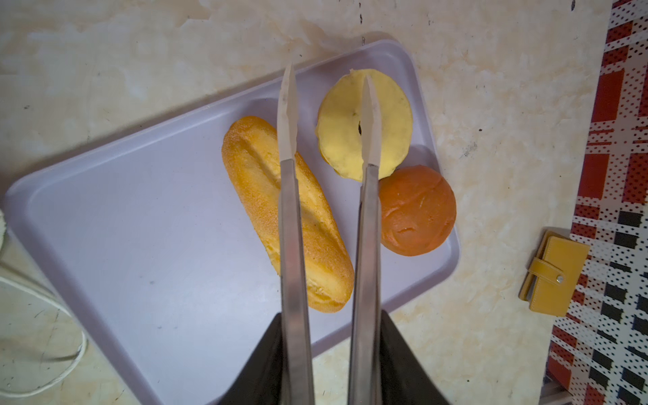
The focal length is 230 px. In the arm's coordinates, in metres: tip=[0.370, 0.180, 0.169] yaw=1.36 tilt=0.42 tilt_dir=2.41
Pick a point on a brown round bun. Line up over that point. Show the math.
Brown round bun: pixel (417, 196)
Spot straight below the gripper: (325, 327)
Error right in the image ~ 0.113 m
Error up in the image ~ 0.040 m
Image right, in the arm's axes = (cos(yaw), sin(yaw)) = (cos(1.36), sin(1.36)) = (0.209, 0.978)
Image up, in the arm's axes = (-sin(yaw), cos(yaw)) = (-0.978, 0.209)
Move = error right * image right + error up * image up = 0.113 * (0.209, 0.978) + 0.040 * (-0.978, 0.209) = (-0.016, 0.119) m
New position = tip + move = (0.370, 0.180) + (-0.016, 0.119) = (0.354, 0.299) m
Distance to move = sqrt((-0.016)**2 + 0.119**2) = 0.120 m
Lined up to begin with (within 0.02 m)? 0.120 >= 0.02, so no
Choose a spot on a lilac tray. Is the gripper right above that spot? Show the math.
Lilac tray: pixel (129, 221)
Spot straight below the gripper: (325, 327)
Error right in the image ~ -0.148 m
Error up in the image ~ 0.019 m
Image right, in the arm's axes = (cos(yaw), sin(yaw)) = (cos(1.36), sin(1.36)) = (0.209, 0.978)
Image up, in the arm's axes = (-sin(yaw), cos(yaw)) = (-0.978, 0.209)
Move = error right * image right + error up * image up = -0.148 * (0.209, 0.978) + 0.019 * (-0.978, 0.209) = (-0.050, -0.141) m
New position = tip + move = (0.370, 0.180) + (-0.050, -0.141) = (0.320, 0.039) m
Distance to move = sqrt((-0.050)**2 + (-0.141)**2) = 0.150 m
Lined up (within 0.02 m)? 0.150 >= 0.02, so no
